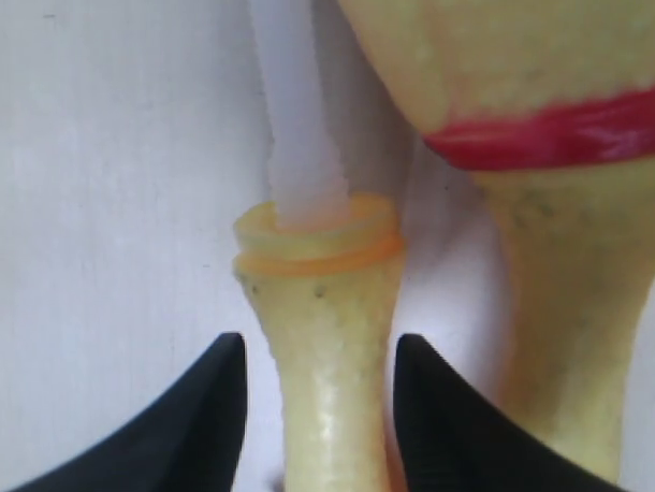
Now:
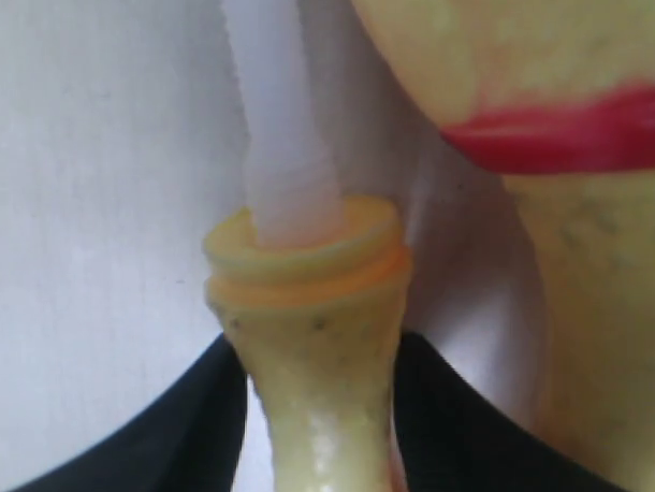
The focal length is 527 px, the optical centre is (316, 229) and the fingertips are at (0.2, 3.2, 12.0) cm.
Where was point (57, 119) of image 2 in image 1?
[105, 125]
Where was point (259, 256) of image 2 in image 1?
[278, 236]
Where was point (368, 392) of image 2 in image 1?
[361, 353]
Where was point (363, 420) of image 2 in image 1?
[356, 378]
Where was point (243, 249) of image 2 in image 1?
[264, 231]
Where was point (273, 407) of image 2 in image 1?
[283, 364]
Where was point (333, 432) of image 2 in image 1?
[331, 388]
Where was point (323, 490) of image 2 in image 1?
[325, 436]
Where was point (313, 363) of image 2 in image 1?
[318, 328]
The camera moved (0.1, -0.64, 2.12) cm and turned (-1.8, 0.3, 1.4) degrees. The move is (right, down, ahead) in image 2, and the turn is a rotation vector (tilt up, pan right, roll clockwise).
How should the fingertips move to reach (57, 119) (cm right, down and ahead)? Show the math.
In image 1: (105, 125)
Lens distortion: small
With the camera's turn undone = (105, 125) rotated by (1.8, -0.3, -1.4) degrees = (98, 113)
Disparity in x = 98 - 57 = 41 px
Pixels from centre = 98 - 316 = -218 px
Depth = (focal length * move right - pixels from centre * move ahead) / disparity = (527 * 0.1 - (-218) * 2.12) / 41 = (52.7 - (-462.16)) / 41 = 514.86 / 41 = 12.6 cm
Right of the camera = (x - centre x) * depth / focal length = (57 - 316) * 12.6 / 527 = -6.2 cm
Down from the camera = (y - centre y) * depth / focal length = (119 - 229) * 12.6 / 527 = -2.6 cm
From the fingertips = (right, down, depth) - fingertips = (-6.2, -2.6, 12.6) - (0.2, 3.2, 12.0) = (-6.4, -5.8, 0.6) cm
Between the fingers? no
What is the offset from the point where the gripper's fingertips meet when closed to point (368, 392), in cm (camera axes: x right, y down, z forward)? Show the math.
In image 1: (361, 353)
Lens distortion: small
With the camera's turn undone = (361, 353) rotated by (1.8, -0.3, -1.4) degrees = (361, 335)
Disparity in y = 335 - 392 = -57 px
Pixels from centre = 335 - 229 = 106 px
Depth = (focal length * move down - pixels from centre * move ahead) / disparity = (527 * (-0.64) - 106 * 2.12) / (-57) = (-337.28 - 224.72) / (-57) = -562 / (-57) = 9.9 cm
Right of the camera = (x - centre x) * depth / focal length = (368 - 316) * 9.9 / 527 = 1.0 cm
Down from the camera = (y - centre y) * depth / focal length = (392 - 229) * 9.9 / 527 = 3.1 cm
From the fingertips = (right, down, depth) - fingertips = (1.0, 3.1, 9.9) - (0.2, 3.2, 12.0) = (0.8, -0.1, -2.1) cm
Between the fingers? yes
